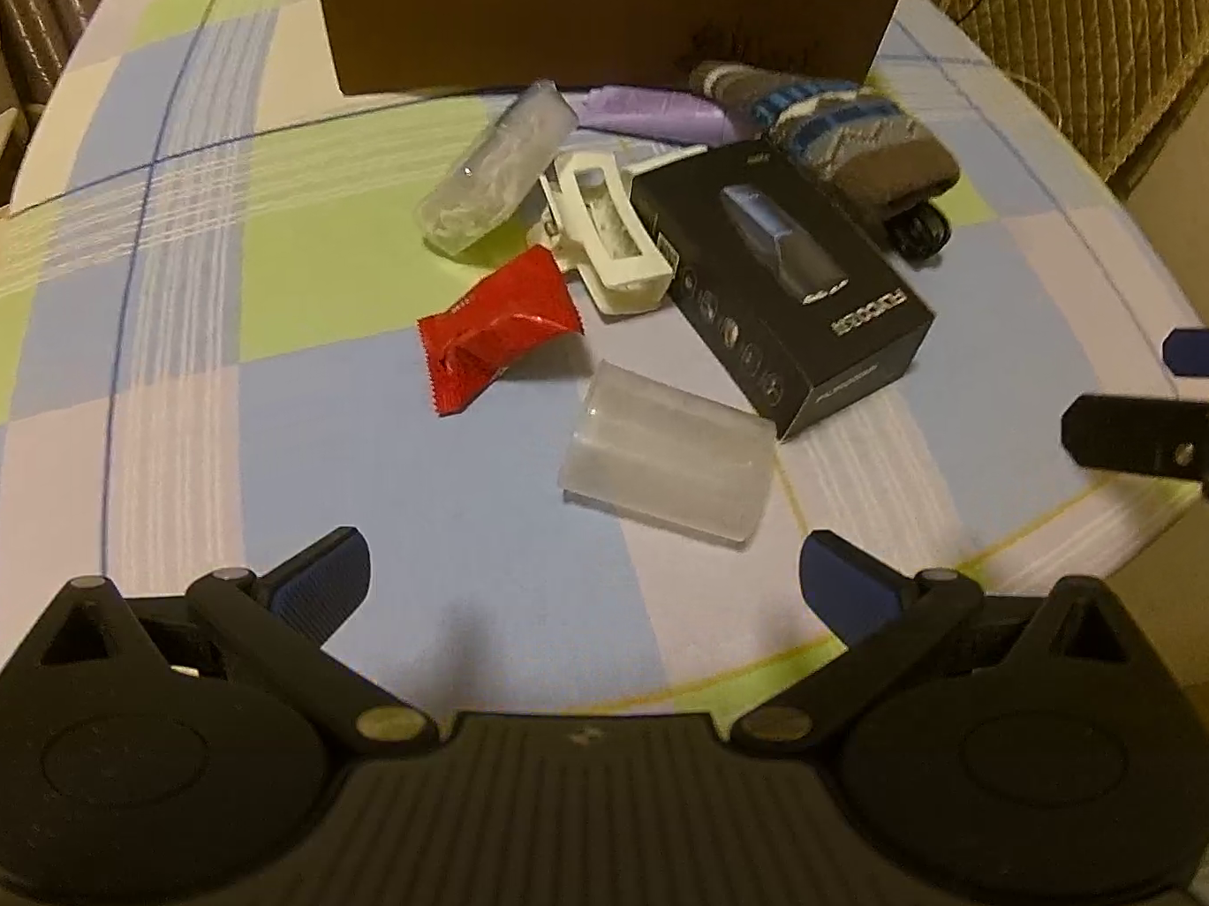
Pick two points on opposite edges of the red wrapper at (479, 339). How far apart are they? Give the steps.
Real size: about 6.8 cm
Edges: (428, 373), (565, 283)
Apparent size = sqrt((565 - 428)^2 + (373 - 283)^2) = 164 px
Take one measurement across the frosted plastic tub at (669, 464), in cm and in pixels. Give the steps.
Real size: about 7.6 cm
Edges: (576, 428), (770, 487)
Apparent size = sqrt((770 - 576)^2 + (487 - 428)^2) = 203 px
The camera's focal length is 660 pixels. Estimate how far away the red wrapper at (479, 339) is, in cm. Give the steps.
Depth = focal length * real size / apparent size = 660 * 6.8 / 164 = 27.4 cm
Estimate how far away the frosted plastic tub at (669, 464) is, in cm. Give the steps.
Depth = focal length * real size / apparent size = 660 * 7.6 / 203 = 24.7 cm
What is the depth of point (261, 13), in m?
0.423
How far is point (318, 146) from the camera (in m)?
0.348
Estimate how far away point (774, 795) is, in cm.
4.9
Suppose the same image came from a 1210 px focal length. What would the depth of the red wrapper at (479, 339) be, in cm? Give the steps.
Depth = focal length * real size / apparent size = 1210 * 6.8 / 164 = 50.2 cm
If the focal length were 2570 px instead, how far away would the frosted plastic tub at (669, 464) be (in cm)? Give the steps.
Depth = focal length * real size / apparent size = 2570 * 7.6 / 203 = 96.2 cm
